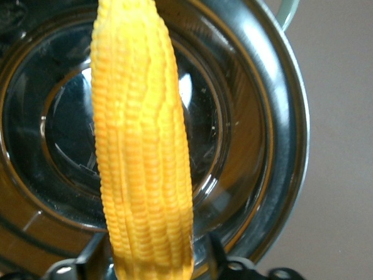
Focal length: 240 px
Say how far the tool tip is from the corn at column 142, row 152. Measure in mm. about 76 millimetres
